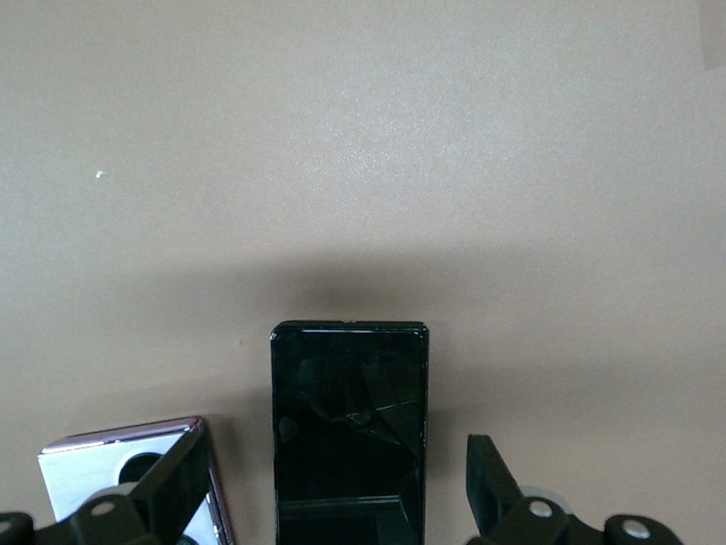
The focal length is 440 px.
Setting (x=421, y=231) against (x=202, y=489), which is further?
(x=421, y=231)

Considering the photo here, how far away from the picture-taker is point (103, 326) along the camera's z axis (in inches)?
8.12

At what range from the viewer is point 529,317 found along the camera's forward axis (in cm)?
20.2

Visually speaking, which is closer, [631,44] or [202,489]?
[202,489]

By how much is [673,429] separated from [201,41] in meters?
0.28

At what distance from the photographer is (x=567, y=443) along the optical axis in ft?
0.69

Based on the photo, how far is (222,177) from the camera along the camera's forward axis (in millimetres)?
196

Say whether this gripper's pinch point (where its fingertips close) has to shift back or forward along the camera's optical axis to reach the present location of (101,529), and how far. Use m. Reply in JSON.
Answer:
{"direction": "back", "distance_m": 0.066}

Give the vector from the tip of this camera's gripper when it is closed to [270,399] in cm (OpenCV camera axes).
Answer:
(-3.6, -0.4, 4.6)

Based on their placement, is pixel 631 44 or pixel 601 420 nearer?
pixel 631 44

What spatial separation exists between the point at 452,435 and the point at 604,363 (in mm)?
79

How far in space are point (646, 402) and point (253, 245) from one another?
199 millimetres

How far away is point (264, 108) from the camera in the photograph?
19.1 cm

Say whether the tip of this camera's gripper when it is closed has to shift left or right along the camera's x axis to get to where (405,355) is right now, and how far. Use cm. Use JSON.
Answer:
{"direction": "right", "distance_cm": 2.8}

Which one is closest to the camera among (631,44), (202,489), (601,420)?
(202,489)

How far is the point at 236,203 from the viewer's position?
0.647 ft

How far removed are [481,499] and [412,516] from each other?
0.09 m

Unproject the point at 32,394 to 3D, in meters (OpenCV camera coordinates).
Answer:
(-0.162, 0.057, 0.212)

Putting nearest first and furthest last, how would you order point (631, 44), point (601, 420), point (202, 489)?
point (202, 489) → point (631, 44) → point (601, 420)

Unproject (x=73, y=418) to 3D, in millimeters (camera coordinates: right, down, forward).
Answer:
(-143, 69, 213)

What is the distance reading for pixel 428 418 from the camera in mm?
210

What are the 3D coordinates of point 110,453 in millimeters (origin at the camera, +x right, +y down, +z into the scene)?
(-117, 80, 199)

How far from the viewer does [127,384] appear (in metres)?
0.21

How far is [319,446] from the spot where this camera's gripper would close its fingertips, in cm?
4.1

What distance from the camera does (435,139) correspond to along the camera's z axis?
0.19m

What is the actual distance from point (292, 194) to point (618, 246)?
0.488 feet

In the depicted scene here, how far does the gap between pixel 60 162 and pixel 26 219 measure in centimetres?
3.1
